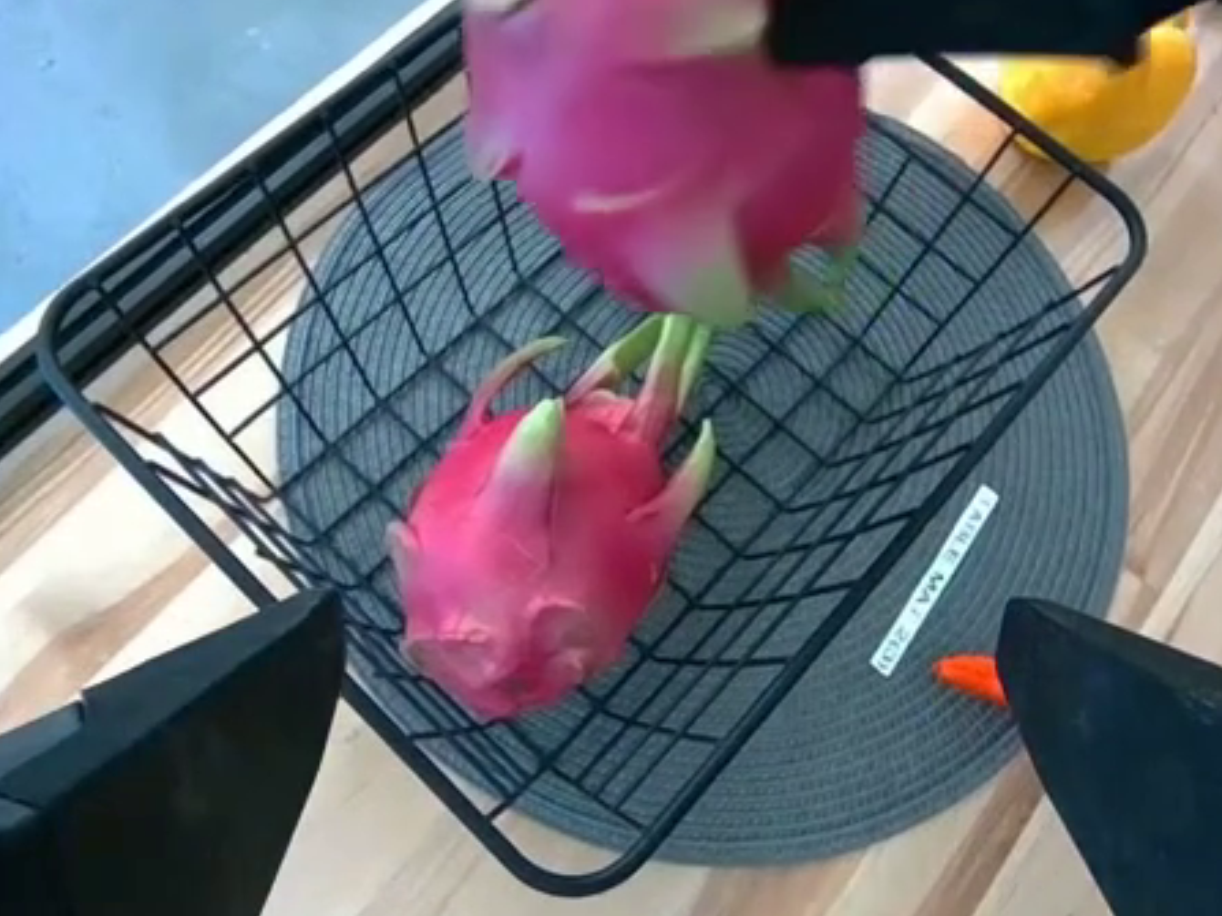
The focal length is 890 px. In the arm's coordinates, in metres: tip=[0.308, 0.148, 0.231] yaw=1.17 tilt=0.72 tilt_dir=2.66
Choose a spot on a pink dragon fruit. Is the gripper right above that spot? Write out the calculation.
Pink dragon fruit: pixel (668, 146)
Spot straight below the gripper: (592, 768)
Error right in the image ≈ 0.004 m
Error up in the image ≈ 0.108 m
Image right, in the arm's axes = (cos(yaw), sin(yaw)) = (cos(1.17), sin(1.17)) = (0.390, 0.921)
Image up, in the arm's axes = (-sin(yaw), cos(yaw)) = (-0.921, 0.390)
Move = error right × image right + error up × image up = 0.004 × (0.390, 0.921) + 0.108 × (-0.921, 0.390) = (-0.098, 0.046) m
Goal = tip + move = (0.308, 0.148) + (-0.098, 0.046) = (0.210, 0.194) m
Distance to move = √((-0.098)² + 0.046²) = 0.108 m
Lined up (within 0.02 m)? 0.108 ≥ 0.02, so no
